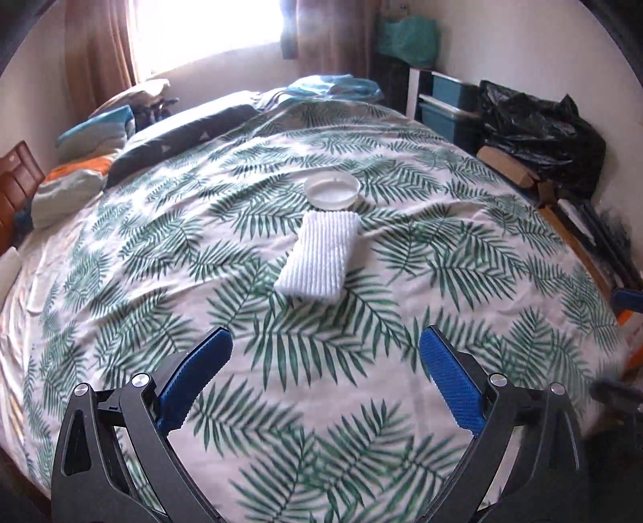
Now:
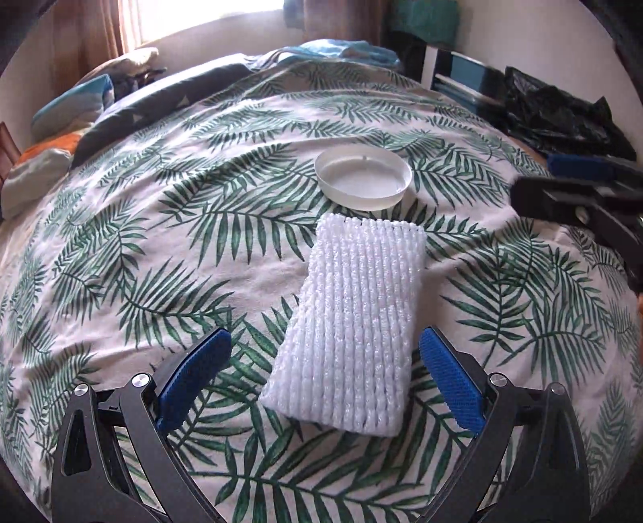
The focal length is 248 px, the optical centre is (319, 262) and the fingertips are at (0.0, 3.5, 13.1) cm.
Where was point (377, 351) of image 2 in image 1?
[328, 266]
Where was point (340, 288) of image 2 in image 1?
[312, 243]
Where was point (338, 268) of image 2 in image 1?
[312, 234]
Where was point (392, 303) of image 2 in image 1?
[337, 246]
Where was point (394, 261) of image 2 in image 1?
[339, 229]
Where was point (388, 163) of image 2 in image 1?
[349, 181]
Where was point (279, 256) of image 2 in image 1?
[284, 233]
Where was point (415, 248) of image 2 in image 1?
[351, 222]
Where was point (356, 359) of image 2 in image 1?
[317, 270]
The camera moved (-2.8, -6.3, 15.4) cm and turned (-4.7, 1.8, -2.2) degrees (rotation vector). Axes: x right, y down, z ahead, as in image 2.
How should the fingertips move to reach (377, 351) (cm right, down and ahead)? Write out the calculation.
Match in image 1: (328, 266)
Lens distortion: small
With the camera's turn undone = (328, 266) rotated by (4.7, -1.8, 2.2) degrees = (320, 246)
Parallax in y = 246 - 351 = -105 px
Pixels from centre = 246 - 262 = -16 px
Depth = (focal length · move down - pixels from centre · move ahead) / parallax = (248 · (-6.3) - (-16) · 15.4) / (-105) = (-1562.4 - (-246.4)) / (-105) = -1316 / (-105) = 12.5 cm
Right of the camera ≈ 3.1 cm
Down from the camera ≈ 4.8 cm
Offset = (right, down, depth) - fingertips = (3.1, 4.8, 12.5) - (0.0, 3.5, 13.1) = (3.1, 1.3, -0.6) cm
Would closing now pinch that exact spot? maybe
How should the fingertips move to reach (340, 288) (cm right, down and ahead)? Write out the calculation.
Match in image 1: (312, 243)
Lens distortion: small
With the camera's turn undone = (312, 243) rotated by (4.7, -1.8, 2.2) degrees = (305, 222)
Parallax in y = 222 - 288 = -66 px
Pixels from centre = 222 - 262 = -40 px
Depth = (focal length · move down - pixels from centre · move ahead) / parallax = (248 · (-6.3) - (-40) · 15.4) / (-66) = (-1562.4 - (-616)) / (-66) = -946.4 / (-66) = 14.3 cm
Right of the camera = (x - centre x) · depth / focal length = (340 - 319) · 14.3 / 248 = 1.2 cm
Down from the camera = (y - centre y) · depth / focal length = (288 - 262) · 14.3 / 248 = 1.5 cm
Offset = (right, down, depth) - fingertips = (1.2, 1.5, 14.3) - (0.0, 3.5, 13.1) = (1.2, -2.0, 1.2) cm
Would closing now pinch that exact spot? no
